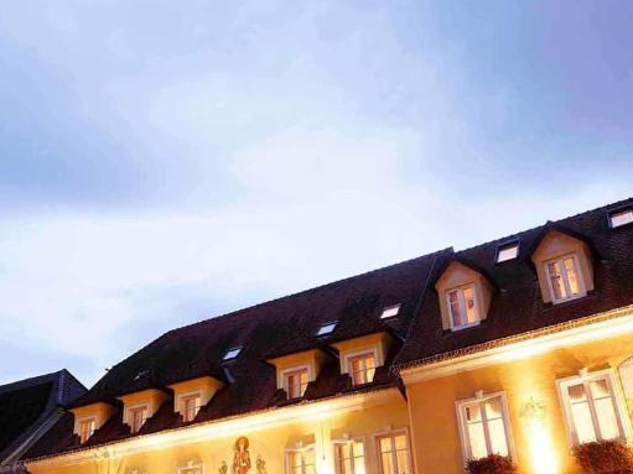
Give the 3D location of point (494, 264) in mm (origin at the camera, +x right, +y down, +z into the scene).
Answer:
(6173, 1027, 23617)

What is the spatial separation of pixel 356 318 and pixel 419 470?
8550mm

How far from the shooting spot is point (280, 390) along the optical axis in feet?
78.8

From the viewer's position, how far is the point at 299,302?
30.7 m

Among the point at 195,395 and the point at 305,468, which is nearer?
the point at 305,468

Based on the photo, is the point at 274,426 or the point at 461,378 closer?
the point at 461,378

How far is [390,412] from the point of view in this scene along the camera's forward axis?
2143 cm

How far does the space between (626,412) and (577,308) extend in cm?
319

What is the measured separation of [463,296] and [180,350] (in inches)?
616

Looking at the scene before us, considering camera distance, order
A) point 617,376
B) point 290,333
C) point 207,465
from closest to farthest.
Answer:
point 617,376, point 207,465, point 290,333

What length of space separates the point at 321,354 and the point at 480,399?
7.21 metres

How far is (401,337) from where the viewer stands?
23.8 m

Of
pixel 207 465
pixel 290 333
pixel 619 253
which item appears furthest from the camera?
pixel 290 333

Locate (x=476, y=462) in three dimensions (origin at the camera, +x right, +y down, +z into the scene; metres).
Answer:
(4.27, 6.08, 17.61)

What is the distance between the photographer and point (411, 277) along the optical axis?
1095 inches

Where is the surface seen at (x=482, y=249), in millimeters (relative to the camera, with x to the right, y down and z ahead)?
(6306, 561, 25971)

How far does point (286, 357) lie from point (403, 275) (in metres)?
6.89

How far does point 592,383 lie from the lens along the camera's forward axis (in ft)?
57.0

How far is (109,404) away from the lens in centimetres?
2842

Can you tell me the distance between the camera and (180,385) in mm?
26422

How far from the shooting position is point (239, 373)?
2707 cm

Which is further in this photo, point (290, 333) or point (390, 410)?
point (290, 333)

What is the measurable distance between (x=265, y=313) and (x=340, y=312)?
16.4 ft
